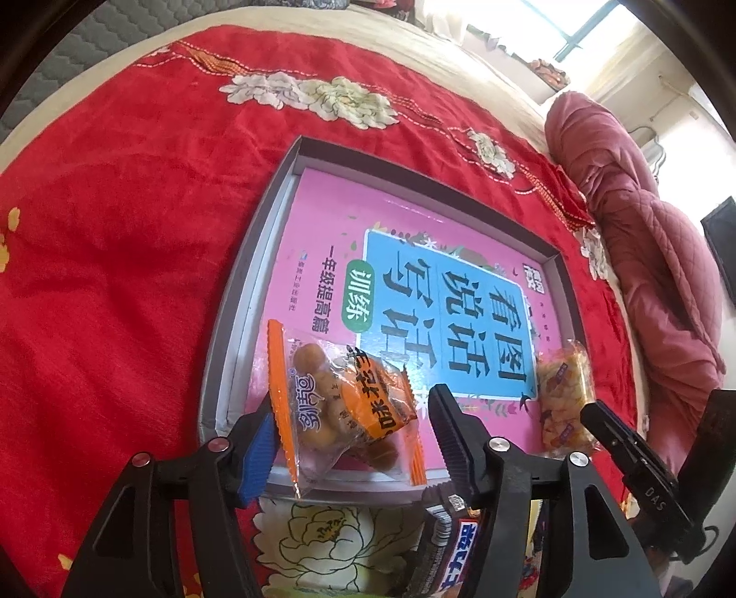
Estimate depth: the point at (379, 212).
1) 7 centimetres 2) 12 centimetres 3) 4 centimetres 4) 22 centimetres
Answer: 4)
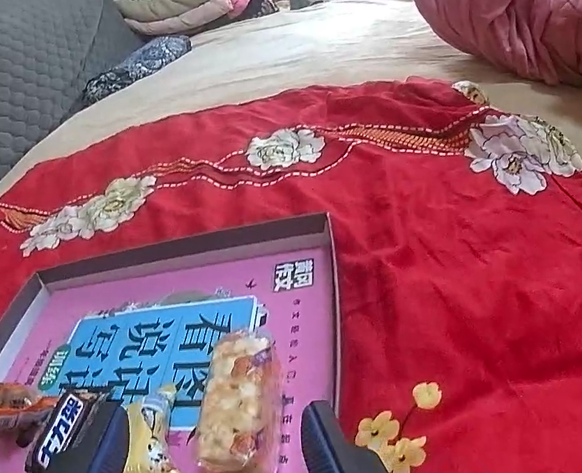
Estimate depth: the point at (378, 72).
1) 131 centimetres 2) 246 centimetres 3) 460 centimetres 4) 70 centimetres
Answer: 4)
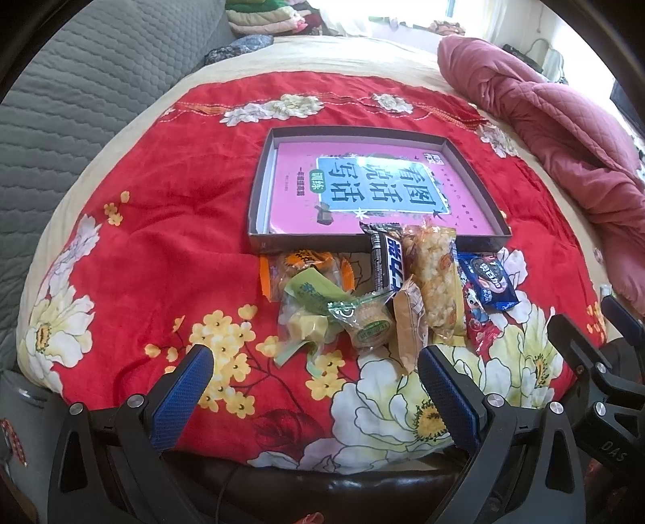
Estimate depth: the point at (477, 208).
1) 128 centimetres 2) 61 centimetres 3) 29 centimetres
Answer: 3)
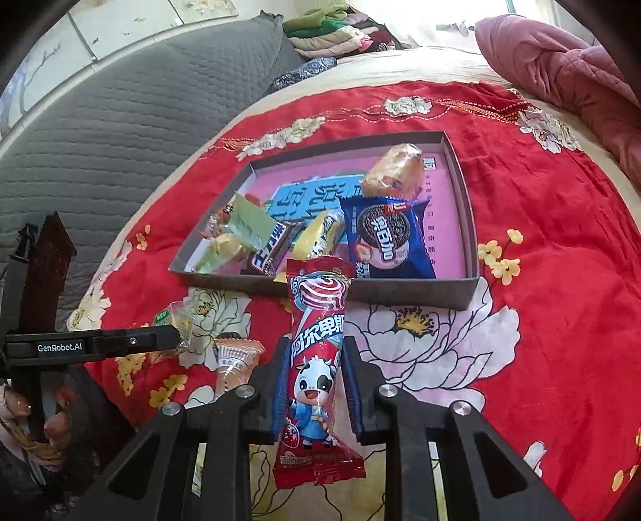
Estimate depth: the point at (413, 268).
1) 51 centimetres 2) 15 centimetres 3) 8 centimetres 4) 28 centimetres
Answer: 2)
